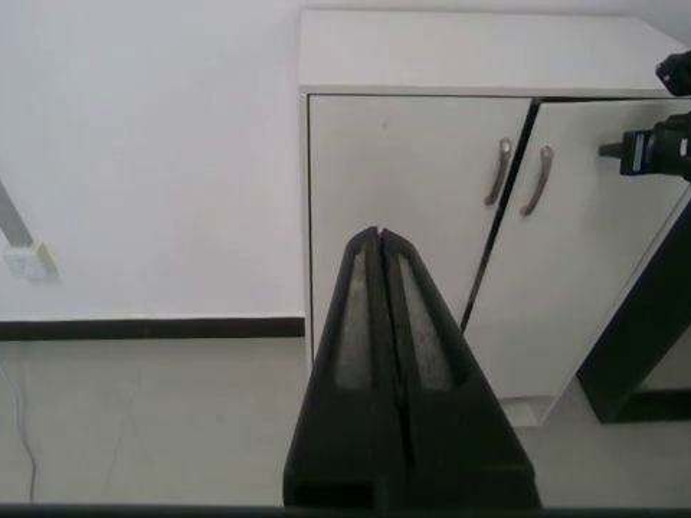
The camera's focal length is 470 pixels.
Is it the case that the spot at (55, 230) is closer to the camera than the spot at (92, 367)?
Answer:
Yes
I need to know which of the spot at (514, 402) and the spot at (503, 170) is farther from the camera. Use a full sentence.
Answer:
For the spot at (514, 402) versus the spot at (503, 170), the deeper object is the spot at (514, 402).
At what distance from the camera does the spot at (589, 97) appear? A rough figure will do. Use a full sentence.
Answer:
The distance between the lens and the spot at (589, 97) is 55 centimeters.
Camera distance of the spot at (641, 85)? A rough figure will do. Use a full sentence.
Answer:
The estimated depth of the spot at (641, 85) from the camera is 56 centimeters.
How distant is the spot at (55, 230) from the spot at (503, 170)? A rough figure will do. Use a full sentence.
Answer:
In the real scene, the spot at (503, 170) and the spot at (55, 230) are separated by 92 centimeters, point to point.
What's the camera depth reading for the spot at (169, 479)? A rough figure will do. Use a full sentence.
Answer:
The spot at (169, 479) sits 102 centimeters from the camera.
